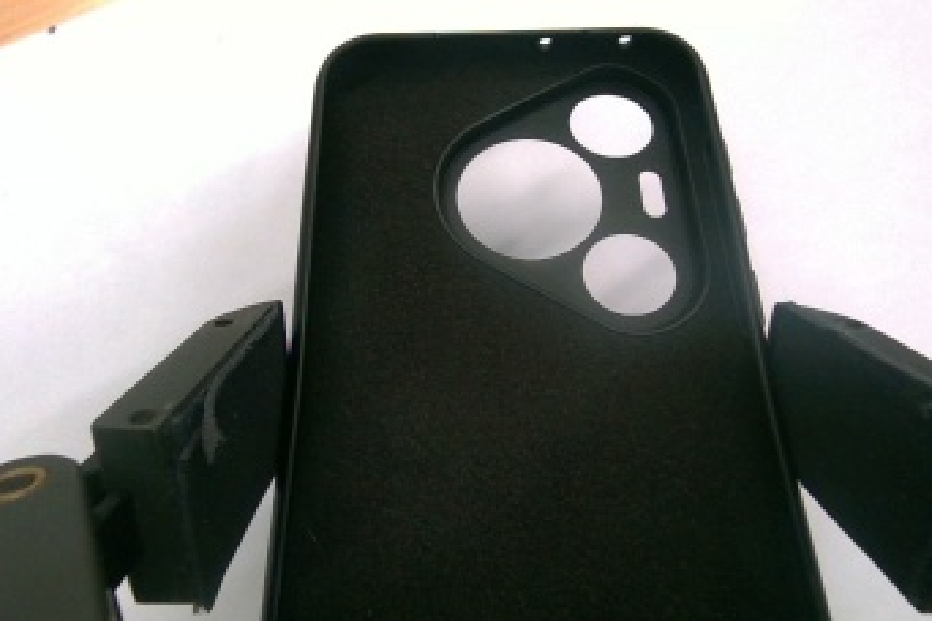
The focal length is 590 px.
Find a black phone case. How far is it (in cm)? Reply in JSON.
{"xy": [540, 505], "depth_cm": 8.5}
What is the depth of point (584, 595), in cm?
8.0
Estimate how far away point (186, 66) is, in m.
0.195
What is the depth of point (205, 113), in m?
0.186
